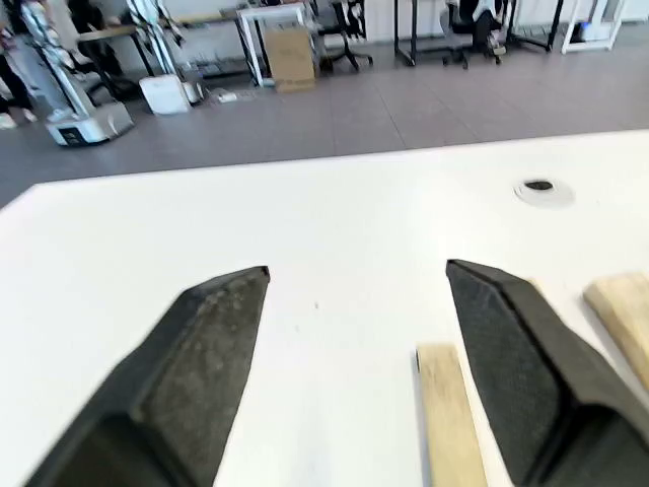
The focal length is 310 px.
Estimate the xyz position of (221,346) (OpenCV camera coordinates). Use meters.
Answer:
(-0.027, 0.020, 0.069)

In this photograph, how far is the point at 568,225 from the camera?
12.53 inches

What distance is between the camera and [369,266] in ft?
0.97

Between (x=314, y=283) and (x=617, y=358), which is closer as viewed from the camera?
(x=617, y=358)

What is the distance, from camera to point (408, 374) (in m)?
0.21

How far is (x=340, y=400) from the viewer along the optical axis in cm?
20.2

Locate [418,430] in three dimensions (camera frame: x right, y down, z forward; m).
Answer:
(0.045, 0.103, 0.186)

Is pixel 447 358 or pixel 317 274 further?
pixel 317 274

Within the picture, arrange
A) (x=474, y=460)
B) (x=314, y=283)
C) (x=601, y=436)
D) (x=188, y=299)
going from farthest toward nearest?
(x=314, y=283) > (x=474, y=460) > (x=188, y=299) > (x=601, y=436)

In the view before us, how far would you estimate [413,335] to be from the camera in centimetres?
23.5

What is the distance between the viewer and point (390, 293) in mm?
268

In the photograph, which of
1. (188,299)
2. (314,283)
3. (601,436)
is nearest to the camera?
(601,436)

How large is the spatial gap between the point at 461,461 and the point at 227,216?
33.7 cm

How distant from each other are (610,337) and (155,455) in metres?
0.28

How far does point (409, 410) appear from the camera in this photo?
195mm

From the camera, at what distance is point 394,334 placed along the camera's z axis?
23.7 cm

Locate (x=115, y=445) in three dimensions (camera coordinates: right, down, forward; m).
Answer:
(-0.034, 0.028, 0.046)

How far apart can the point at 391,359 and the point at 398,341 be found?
1.6 cm

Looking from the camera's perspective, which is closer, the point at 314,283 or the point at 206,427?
the point at 206,427

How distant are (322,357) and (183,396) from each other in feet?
0.58

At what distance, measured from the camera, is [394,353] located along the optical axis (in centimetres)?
22.4

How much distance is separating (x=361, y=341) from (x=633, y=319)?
186 mm

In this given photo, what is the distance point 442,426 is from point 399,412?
2.8 cm
